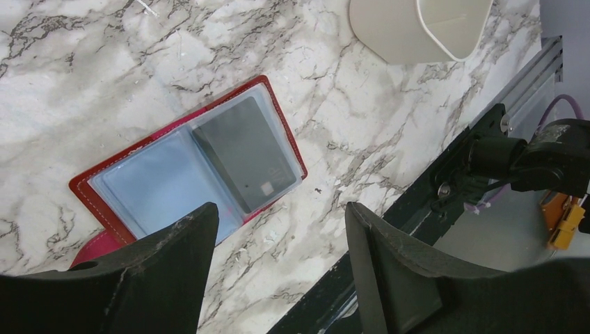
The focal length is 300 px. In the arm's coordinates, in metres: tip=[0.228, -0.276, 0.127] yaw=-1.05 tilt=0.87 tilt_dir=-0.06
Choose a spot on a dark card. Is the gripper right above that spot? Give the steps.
Dark card: pixel (245, 154)
Where the gripper would land: (214, 175)
Gap right in the picture ≈ 0.025 m
Gap up in the picture ≈ 0.015 m
Picture right, in the arm's axes = (cos(yaw), sin(yaw)) = (cos(-1.05), sin(-1.05)) = (0.498, -0.867)
Picture up, in the arm's axes = (-sin(yaw), cos(yaw)) = (0.867, 0.498)
Move = gap right * picture right + gap up * picture up = 0.025 * (0.498, -0.867) + 0.015 * (0.867, 0.498) = (0.025, -0.014) m
Target = tip + move = (0.228, -0.276) + (0.025, -0.014) = (0.253, -0.290) m
Length of the move = sqrt(0.025^2 + (-0.014)^2) = 0.029 m
Lined up (within 0.02 m)? 0.029 >= 0.02, so no
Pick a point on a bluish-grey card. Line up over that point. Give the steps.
Bluish-grey card: pixel (156, 192)
Where the gripper would land: (214, 175)
Gap right in the picture ≈ -0.043 m
Gap up in the picture ≈ -0.008 m
Picture right, in the arm's axes = (cos(yaw), sin(yaw)) = (cos(-1.05), sin(-1.05)) = (0.498, -0.867)
Picture up, in the arm's axes = (-sin(yaw), cos(yaw)) = (0.867, 0.498)
Move = gap right * picture right + gap up * picture up = -0.043 * (0.498, -0.867) + (-0.008) * (0.867, 0.498) = (-0.028, 0.033) m
Target = tip + move = (0.228, -0.276) + (-0.028, 0.033) = (0.200, -0.243) m
Length of the move = sqrt((-0.028)^2 + 0.033^2) = 0.043 m
Lined up before moving (within 0.02 m)? 0.043 >= 0.02, so no
